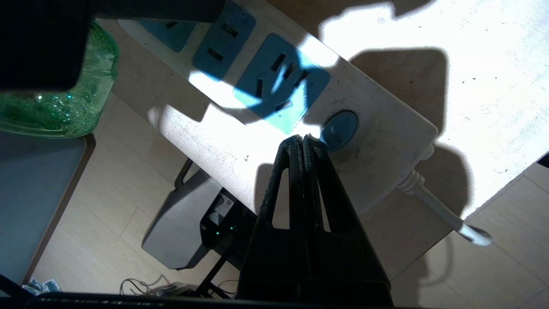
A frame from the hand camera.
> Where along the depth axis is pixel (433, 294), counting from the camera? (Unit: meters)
0.896
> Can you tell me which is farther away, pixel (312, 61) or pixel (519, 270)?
pixel (519, 270)
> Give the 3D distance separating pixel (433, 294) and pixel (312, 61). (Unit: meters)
1.051
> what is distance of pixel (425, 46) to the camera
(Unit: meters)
0.138
